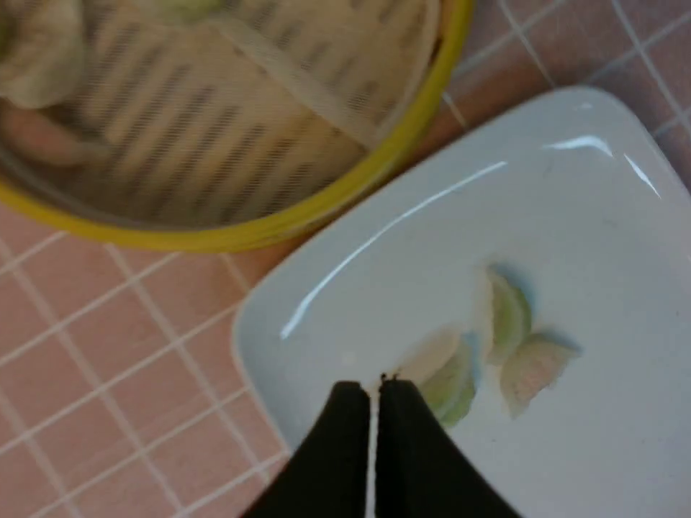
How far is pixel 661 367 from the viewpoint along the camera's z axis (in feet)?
1.085

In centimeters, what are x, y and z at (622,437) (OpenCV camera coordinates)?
(14.3, 9.2, 33.2)

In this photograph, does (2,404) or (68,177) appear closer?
(68,177)

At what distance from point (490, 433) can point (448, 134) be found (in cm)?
15.6

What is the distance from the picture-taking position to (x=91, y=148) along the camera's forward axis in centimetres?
30.4

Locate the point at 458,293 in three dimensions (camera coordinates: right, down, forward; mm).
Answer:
(58, 18, 331)

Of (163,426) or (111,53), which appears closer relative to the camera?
(111,53)

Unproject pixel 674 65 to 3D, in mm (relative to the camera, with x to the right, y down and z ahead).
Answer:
(166, -98, 328)

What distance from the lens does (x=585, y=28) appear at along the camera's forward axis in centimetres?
32.8

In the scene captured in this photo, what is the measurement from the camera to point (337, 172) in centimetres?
30.7

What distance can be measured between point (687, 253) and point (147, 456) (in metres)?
0.296

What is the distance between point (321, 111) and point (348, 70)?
0.023 metres

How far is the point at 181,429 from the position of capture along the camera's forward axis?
0.343 meters

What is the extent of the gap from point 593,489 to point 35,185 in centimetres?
31.0

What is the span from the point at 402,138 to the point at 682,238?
160mm

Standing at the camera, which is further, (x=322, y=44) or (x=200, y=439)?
(x=200, y=439)

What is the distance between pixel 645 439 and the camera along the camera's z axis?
332mm

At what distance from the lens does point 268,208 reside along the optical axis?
31.1cm

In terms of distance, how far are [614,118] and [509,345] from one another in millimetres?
121

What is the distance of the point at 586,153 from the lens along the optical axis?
32.2 centimetres

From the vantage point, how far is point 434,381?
0.326 m
